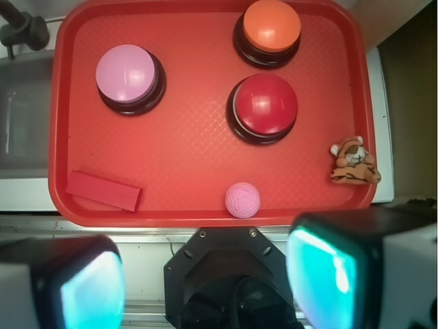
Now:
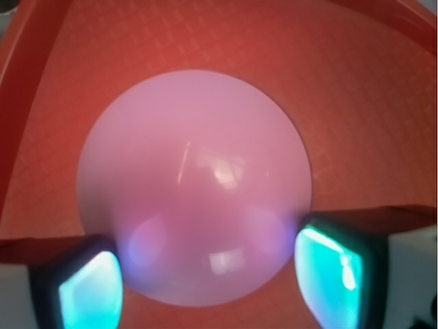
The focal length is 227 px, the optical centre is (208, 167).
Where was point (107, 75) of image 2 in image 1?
[96, 61]
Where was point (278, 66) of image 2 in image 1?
[149, 40]
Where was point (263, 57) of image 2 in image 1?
[144, 39]
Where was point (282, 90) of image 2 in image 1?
[153, 47]
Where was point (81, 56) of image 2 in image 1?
[85, 58]
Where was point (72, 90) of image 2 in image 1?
[86, 69]
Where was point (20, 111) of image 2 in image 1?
[70, 81]
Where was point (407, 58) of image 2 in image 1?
[196, 20]
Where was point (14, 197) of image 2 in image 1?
[76, 109]
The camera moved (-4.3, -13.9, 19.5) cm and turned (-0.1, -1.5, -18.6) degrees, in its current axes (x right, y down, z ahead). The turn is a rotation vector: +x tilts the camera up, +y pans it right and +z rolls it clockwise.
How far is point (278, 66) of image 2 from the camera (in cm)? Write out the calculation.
Same point in image 1: (149, 40)
Lens distortion: small
Corrected for the turn = (149, 40) rotated by (0.1, 1.5, 18.6) degrees = (199, 29)
Disparity in x = 199 - 278 = -79 px
Pixels from centre = 199 - 208 = -9 px
Depth = (focal length · move right - pixels from centre · move ahead) / disparity = (227 · (-4.3) - (-9) · 19.5) / (-79) = (-976.1 - (-175.5)) / (-79) = -800.6 / (-79) = 10.1 cm
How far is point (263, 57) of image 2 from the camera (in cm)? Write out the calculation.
Same point in image 1: (144, 39)
Lens distortion: small
Corrected for the turn = (144, 39) rotated by (0.1, 1.5, 18.6) degrees = (194, 26)
Disparity in x = 194 - 263 = -69 px
Pixels from centre = 194 - 208 = -14 px
Depth = (focal length · move right - pixels from centre · move ahead) / disparity = (227 · (-4.3) - (-14) · 19.5) / (-69) = (-976.1 - (-273)) / (-69) = -703.1 / (-69) = 10.2 cm
